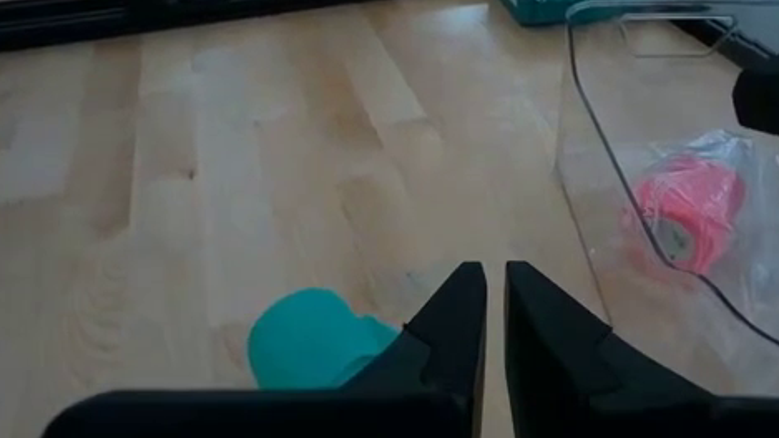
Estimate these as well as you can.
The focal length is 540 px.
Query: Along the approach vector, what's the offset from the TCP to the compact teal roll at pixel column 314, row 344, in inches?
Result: 3.5 in
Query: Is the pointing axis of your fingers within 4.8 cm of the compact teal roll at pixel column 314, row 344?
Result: no
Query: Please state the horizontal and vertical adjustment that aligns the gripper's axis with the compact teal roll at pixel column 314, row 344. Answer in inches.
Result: 2.3 in left, 3.2 in down
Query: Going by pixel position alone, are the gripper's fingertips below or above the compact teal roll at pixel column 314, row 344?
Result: above
